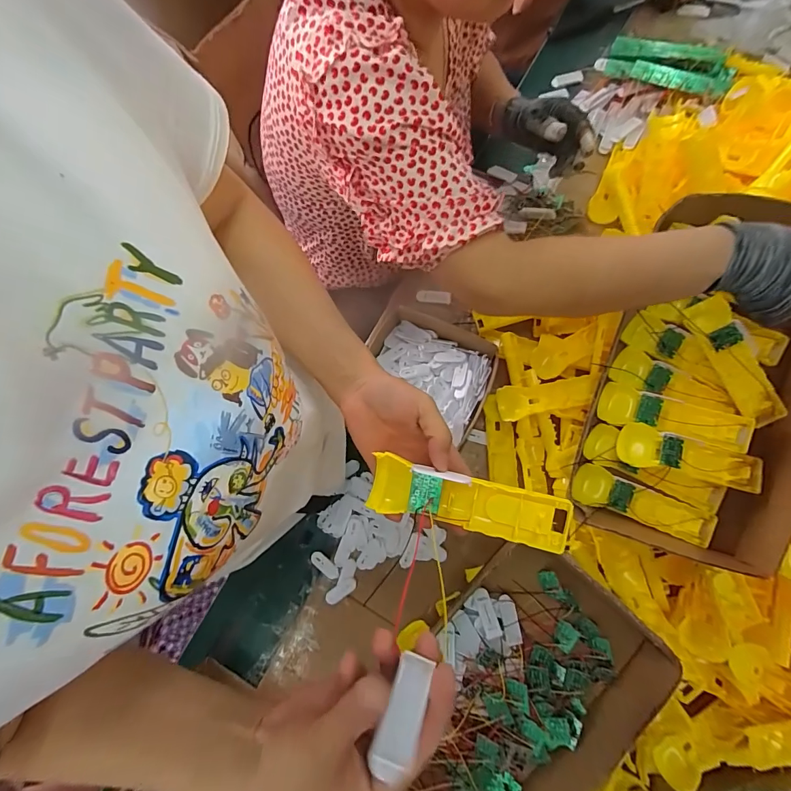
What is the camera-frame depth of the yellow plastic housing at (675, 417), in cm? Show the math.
Edges: (599, 400), (750, 441)
Actual span parallel to the image plane ≈ 19.2 cm
Apparent span = √((750 - 599)² + (441 - 400)²) = 156 px
Focal length ≈ 400 px
Depth = focal length × actual span / apparent span = 400 × 19.2 / 156 = 49.2 cm
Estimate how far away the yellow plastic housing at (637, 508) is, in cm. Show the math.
Edges: (573, 478), (715, 528)
Actual span parallel to the image plane ≈ 19.0 cm
Apparent span = √((715 - 573)² + (528 - 478)²) = 151 px
Depth = focal length × actual span / apparent span = 400 × 19.0 / 151 = 50.3 cm
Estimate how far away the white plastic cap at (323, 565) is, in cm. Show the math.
Edges: (312, 553), (338, 578)
Actual span parallel to the image plane ≈ 5.4 cm
Apparent span = √((338 - 312)² + (578 - 553)²) = 36 px
Depth = focal length × actual span / apparent span = 400 × 5.4 / 36 = 60.0 cm
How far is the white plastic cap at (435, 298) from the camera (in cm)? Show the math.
Edges: (416, 295), (451, 299)
Actual span parallel to the image plane ≈ 6.1 cm
Apparent span = √((451 - 416)² + (299 - 295)²) = 35 px
Depth = focal length × actual span / apparent span = 400 × 6.1 / 35 = 69.7 cm
